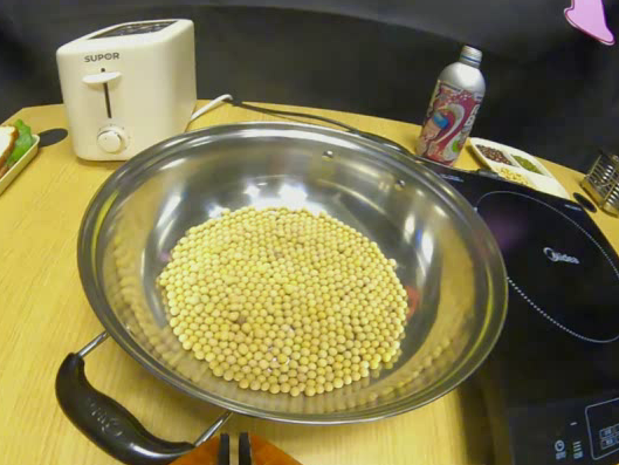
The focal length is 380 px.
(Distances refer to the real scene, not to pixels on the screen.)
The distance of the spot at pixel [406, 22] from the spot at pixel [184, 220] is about 23.1 in.
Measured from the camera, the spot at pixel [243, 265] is 10.3 in away.
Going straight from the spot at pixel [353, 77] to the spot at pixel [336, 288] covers 21.0 in.
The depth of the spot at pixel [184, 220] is 10.9 in.
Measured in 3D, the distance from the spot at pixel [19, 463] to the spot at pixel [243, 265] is 8.5 in.
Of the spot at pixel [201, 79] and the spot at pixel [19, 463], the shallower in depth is the spot at pixel [19, 463].
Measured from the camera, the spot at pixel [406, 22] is 22.2 in away.
